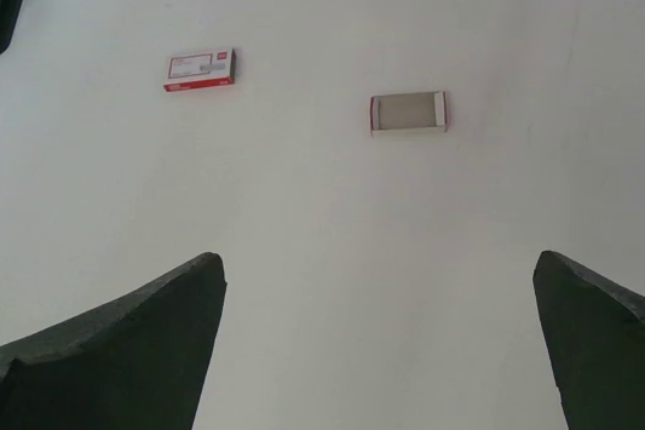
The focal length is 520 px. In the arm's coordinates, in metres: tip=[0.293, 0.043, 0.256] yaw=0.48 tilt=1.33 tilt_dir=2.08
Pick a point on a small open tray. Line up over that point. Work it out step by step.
Small open tray: at (408, 113)
Going straight down, the gripper lands at: (422, 374)
Gap right in the picture ≈ -0.005 m
Gap up in the picture ≈ 0.227 m
Picture right, in the arm's axes = (cos(yaw), sin(yaw)) = (cos(0.48), sin(0.48)) = (0.887, 0.462)
Picture up, in the arm's axes = (-sin(yaw), cos(yaw)) = (-0.462, 0.887)
Move = gap right × picture right + gap up × picture up = -0.005 × (0.887, 0.462) + 0.227 × (-0.462, 0.887) = (-0.109, 0.199) m
Target = tip + move = (0.293, 0.043) + (-0.109, 0.199) = (0.184, 0.242) m
Distance to move = √((-0.109)² + 0.199²) = 0.227 m
Lined up before moving (within 0.02 m)? 0.227 ≥ 0.02, so no
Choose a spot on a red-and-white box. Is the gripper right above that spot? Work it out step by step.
Red-and-white box: at (200, 69)
Going straight down, the gripper lands at: (422, 374)
Gap right in the picture ≈ -0.206 m
Gap up in the picture ≈ 0.287 m
Picture right, in the arm's axes = (cos(yaw), sin(yaw)) = (cos(0.48), sin(0.48)) = (0.887, 0.462)
Picture up, in the arm's axes = (-sin(yaw), cos(yaw)) = (-0.462, 0.887)
Move = gap right × picture right + gap up × picture up = -0.206 × (0.887, 0.462) + 0.287 × (-0.462, 0.887) = (-0.315, 0.159) m
Target = tip + move = (0.293, 0.043) + (-0.315, 0.159) = (-0.022, 0.202) m
Distance to move = √((-0.315)² + 0.159²) = 0.353 m
Lined up (within 0.02 m)? 0.353 ≥ 0.02, so no
